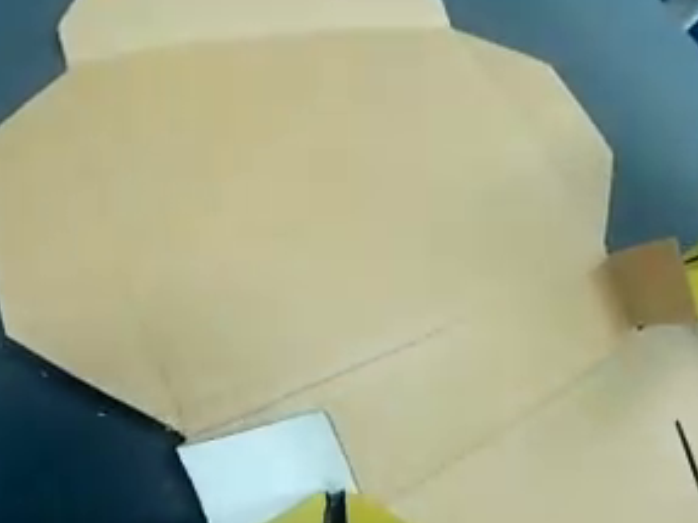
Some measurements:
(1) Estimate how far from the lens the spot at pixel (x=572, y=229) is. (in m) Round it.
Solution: About 0.21 meters.
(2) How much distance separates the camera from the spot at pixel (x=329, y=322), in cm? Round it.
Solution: Looks like 15 centimeters.
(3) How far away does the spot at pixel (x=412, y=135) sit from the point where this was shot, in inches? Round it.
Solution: Roughly 8 inches from the viewpoint.
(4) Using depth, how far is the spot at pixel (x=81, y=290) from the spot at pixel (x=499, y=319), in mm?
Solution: Somewhere around 138 millimeters.
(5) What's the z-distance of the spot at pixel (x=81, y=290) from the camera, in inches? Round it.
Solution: 5 inches from the camera.
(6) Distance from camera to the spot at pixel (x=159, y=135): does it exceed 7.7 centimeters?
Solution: yep
